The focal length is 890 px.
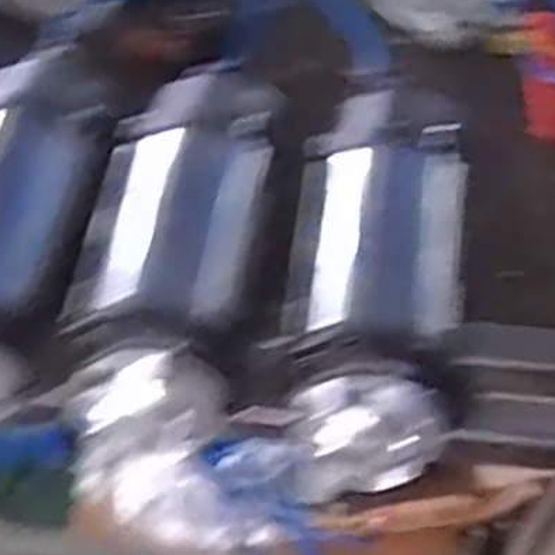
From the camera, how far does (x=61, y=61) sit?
760mm

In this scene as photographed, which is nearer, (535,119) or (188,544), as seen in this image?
(535,119)

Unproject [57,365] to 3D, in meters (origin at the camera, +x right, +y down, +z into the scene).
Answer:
(-0.155, 0.061, 0.644)

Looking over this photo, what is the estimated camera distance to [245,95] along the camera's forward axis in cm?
73.6

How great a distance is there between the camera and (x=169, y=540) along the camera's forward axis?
45.33 inches

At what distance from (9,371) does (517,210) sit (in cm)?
45.0

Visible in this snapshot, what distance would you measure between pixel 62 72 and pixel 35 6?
0.903 feet

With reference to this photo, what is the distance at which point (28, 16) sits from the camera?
98.8 cm

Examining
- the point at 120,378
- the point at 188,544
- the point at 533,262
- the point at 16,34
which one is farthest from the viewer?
the point at 188,544

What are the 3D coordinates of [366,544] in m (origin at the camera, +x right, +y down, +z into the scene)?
(0.121, 0.358, 1.213)

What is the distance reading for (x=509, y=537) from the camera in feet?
4.292

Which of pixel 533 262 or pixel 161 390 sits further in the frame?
pixel 533 262

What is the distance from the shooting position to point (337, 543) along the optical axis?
1191 millimetres

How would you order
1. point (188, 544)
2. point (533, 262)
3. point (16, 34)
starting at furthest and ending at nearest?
point (188, 544)
point (16, 34)
point (533, 262)

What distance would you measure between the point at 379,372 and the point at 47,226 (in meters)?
0.283

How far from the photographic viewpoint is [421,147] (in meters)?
0.664

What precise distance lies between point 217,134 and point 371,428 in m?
0.257

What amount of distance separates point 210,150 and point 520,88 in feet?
1.105

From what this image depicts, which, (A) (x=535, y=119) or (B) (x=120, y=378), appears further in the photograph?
(A) (x=535, y=119)

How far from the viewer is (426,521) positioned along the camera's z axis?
1.249 metres

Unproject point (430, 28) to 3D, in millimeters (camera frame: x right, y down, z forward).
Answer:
(160, -261, 915)

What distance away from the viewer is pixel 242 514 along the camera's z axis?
1.112 m

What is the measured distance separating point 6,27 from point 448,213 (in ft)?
1.923
